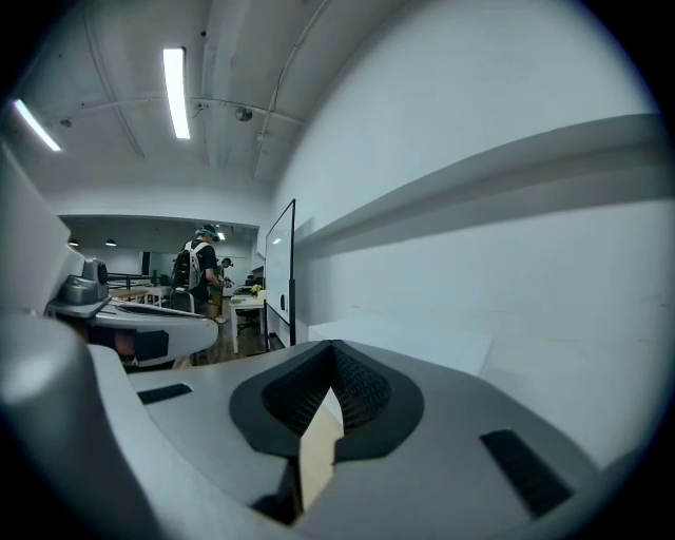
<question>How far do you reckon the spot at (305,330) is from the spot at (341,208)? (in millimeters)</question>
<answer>1303</answer>
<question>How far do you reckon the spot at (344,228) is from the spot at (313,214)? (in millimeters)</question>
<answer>279</answer>
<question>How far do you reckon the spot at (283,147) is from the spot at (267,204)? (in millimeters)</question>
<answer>1196</answer>
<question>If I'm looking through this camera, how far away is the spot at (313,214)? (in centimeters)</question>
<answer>114.1</answer>
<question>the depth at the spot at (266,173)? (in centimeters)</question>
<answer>266.6</answer>
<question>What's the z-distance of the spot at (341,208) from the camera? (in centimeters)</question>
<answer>83.6</answer>
